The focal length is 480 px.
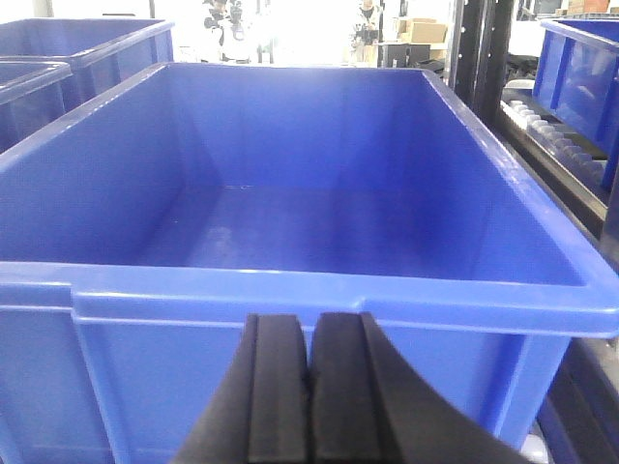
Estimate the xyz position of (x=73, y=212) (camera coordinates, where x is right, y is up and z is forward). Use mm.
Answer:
(-188, 3, 385)

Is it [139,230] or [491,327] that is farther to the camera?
[139,230]

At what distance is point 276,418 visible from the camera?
3.01 inches

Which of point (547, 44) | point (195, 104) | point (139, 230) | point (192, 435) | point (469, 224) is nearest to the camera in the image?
point (192, 435)

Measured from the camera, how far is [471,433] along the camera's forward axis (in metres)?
0.071

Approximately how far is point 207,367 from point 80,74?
56.6cm

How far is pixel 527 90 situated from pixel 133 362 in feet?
3.622

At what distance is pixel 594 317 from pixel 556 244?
0.053 metres

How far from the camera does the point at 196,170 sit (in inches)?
26.21

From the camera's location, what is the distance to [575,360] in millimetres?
413

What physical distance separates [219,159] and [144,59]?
0.374m

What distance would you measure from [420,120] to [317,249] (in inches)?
8.19

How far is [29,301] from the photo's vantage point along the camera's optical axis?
0.212 m

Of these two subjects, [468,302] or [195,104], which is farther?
[195,104]

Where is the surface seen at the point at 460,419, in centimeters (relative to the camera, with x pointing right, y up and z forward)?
(2.3, -3.1, 7.5)

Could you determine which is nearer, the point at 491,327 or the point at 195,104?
the point at 491,327

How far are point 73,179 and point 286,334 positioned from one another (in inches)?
13.59

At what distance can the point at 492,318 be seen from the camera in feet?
0.681

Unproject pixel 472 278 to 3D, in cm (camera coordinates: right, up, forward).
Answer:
(12.4, -4.8, 36.5)

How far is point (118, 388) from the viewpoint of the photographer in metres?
0.251

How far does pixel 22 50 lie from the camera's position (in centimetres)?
103.8

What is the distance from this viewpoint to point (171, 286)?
0.213 meters

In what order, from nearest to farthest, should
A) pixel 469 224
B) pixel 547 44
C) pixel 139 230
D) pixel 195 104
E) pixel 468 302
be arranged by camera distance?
pixel 468 302
pixel 469 224
pixel 139 230
pixel 195 104
pixel 547 44
